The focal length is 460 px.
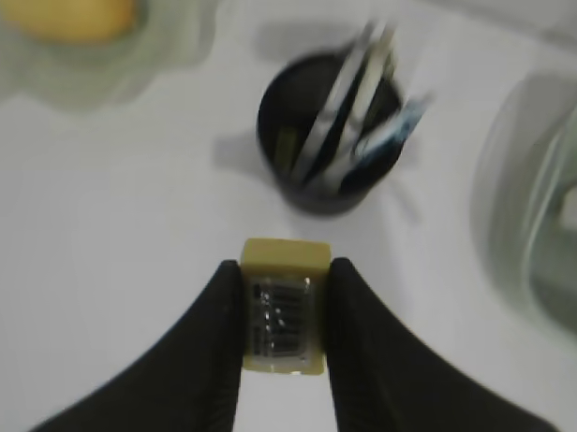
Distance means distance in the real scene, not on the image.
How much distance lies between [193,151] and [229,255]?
8.4 cm

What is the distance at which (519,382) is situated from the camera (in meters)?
0.319

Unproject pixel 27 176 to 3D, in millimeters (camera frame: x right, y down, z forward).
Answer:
(-197, -30, 351)

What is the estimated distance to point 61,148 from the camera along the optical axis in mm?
353

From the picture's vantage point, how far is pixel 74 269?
1.120ft

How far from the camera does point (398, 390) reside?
67mm

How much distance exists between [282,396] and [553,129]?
0.902 ft

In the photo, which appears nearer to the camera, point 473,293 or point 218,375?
point 218,375

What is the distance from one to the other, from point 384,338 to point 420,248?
0.259 metres

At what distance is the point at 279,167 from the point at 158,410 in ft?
0.868

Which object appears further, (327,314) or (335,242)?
(335,242)

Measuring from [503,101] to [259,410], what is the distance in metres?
0.286

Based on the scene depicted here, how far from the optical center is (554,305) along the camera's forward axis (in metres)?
0.322

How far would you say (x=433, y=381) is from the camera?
0.227 ft

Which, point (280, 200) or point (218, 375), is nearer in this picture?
point (218, 375)

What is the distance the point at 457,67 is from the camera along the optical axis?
34.9cm

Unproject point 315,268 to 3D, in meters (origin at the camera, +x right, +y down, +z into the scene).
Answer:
(0.006, 0.012, 0.106)

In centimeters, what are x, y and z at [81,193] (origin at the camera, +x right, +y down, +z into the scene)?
(-15.6, -1.7, 34.8)

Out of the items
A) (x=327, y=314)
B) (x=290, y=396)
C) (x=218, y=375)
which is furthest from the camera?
(x=290, y=396)

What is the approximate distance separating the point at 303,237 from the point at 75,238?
6.64 inches

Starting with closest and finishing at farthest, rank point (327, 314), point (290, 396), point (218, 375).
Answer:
point (218, 375) < point (327, 314) < point (290, 396)

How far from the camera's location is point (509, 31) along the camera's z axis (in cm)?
35.3

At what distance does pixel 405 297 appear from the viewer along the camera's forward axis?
327 mm
